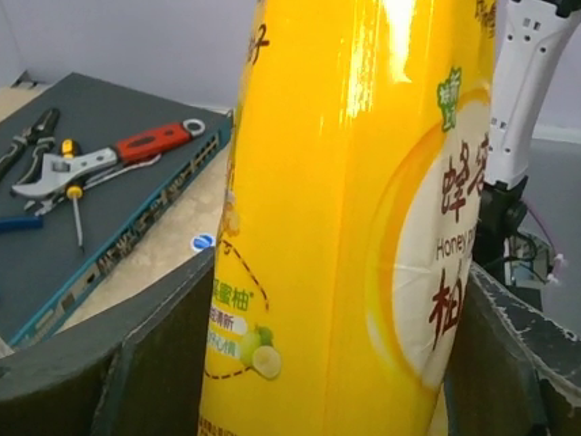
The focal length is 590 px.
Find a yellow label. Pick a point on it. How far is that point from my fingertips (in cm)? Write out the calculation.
Where the fingertips would meet: pixel (335, 260), depth ≈ 14.8 cm
Yellow label: pixel (359, 152), depth ≈ 9.2 cm
Forward = object depth - fingertip depth = 9.2 - 14.8 = -5.6 cm
Right of the fingertips ≈ 0.6 cm
Down from the fingertips ≈ -2.6 cm
Total distance = sqrt(forward^2 + right^2 + down^2) = sqrt((-5.6)^2 + 0.6^2 + (-2.6)^2) = 6.2 cm
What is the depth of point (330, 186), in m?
0.092
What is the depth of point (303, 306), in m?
0.093
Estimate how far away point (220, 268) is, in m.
0.101
